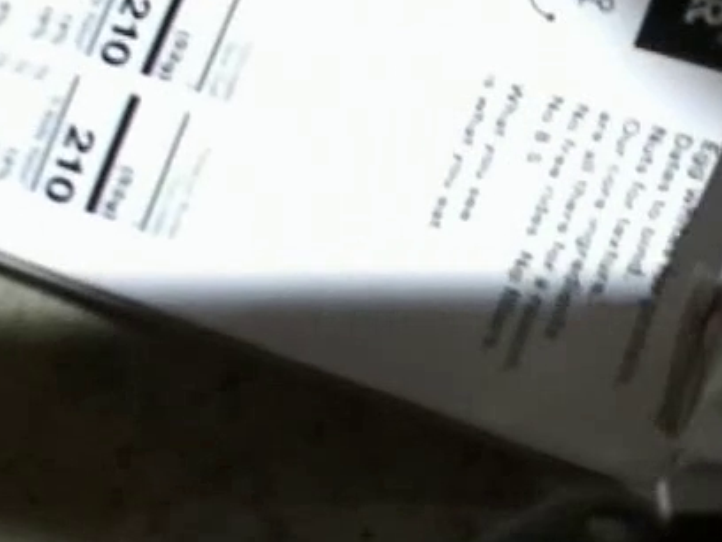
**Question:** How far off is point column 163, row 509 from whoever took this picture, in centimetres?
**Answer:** 26.9 cm

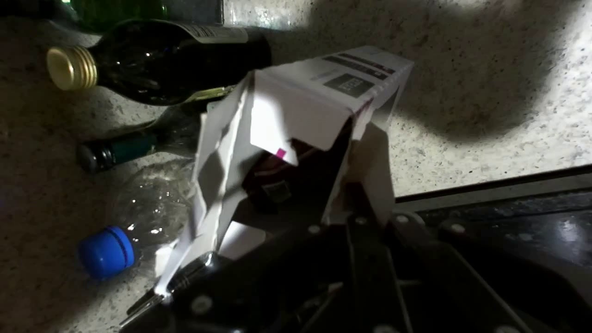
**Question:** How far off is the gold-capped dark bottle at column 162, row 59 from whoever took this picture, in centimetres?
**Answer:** 32.3 cm

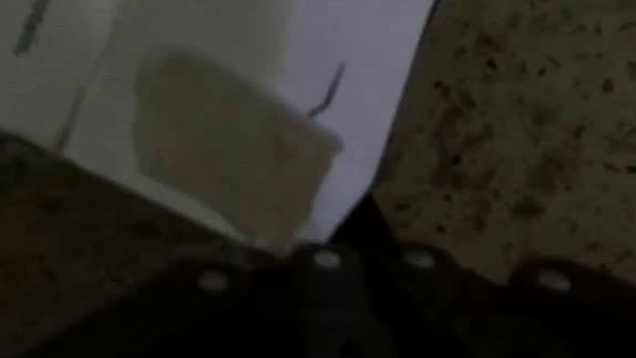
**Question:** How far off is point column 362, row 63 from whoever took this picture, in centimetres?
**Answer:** 13.3 cm

